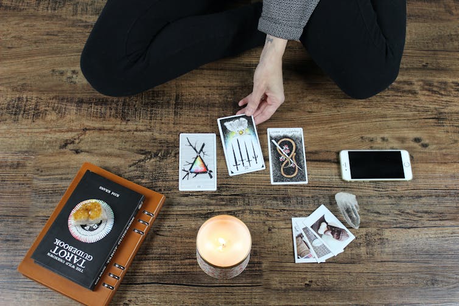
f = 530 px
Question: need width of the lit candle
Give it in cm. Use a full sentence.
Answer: The span of the lit candle from edge to edge is 9 cm.

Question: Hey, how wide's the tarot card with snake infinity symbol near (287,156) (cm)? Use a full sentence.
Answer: To fit around the tarot card with snake infinity symbol near (287,156), the fingers should spread 7 cm.

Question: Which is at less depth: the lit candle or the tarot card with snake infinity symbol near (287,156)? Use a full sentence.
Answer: Between the tarot card with snake infinity symbol near (287,156) and the lit candle, the nearer to the camera turns out to be the lit candle.

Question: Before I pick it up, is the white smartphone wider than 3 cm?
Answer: Yep

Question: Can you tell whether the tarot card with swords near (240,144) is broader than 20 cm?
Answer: Nope

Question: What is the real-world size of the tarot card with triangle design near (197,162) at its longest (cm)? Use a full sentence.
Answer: Lengthwise, the tarot card with triangle design near (197,162) comes in at around 11 cm.

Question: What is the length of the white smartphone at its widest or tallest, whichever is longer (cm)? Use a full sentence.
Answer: Measured end to end, the white smartphone is approximately 14 cm.

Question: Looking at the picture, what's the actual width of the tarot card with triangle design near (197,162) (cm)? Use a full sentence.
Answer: To fit around the tarot card with triangle design near (197,162), the fingers should spread 7 cm.

